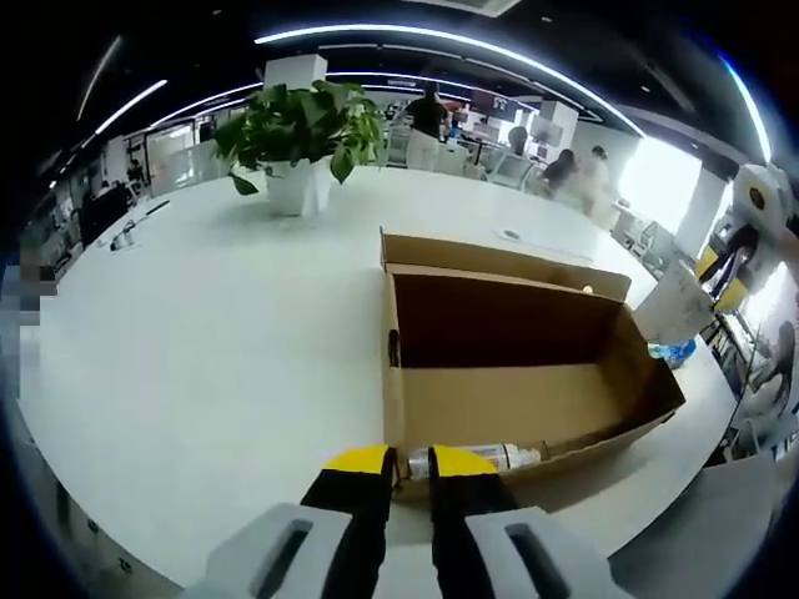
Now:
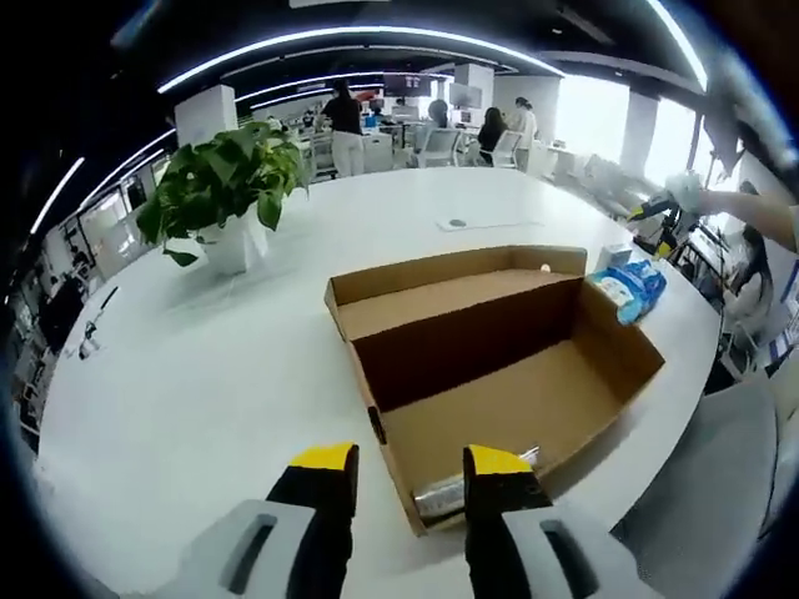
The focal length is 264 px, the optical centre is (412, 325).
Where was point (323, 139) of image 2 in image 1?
[401, 134]
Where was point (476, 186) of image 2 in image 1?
[537, 210]
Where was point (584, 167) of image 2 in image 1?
[642, 232]
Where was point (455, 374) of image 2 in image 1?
[479, 355]
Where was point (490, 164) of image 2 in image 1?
[552, 200]
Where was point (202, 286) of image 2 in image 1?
[255, 219]
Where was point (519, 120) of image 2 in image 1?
[592, 169]
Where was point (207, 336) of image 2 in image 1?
[245, 258]
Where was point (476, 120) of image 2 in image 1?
[550, 157]
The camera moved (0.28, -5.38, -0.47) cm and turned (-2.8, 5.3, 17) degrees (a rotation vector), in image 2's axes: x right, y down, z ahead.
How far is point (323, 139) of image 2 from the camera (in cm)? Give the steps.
Match in image 1: (401, 134)
Lens distortion: too large to triangulate
Depth by eye ≈ 218.3 cm
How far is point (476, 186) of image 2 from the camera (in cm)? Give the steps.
Match in image 1: (537, 210)
Lens distortion: too large to triangulate
Depth by eye ≈ 79.5 cm
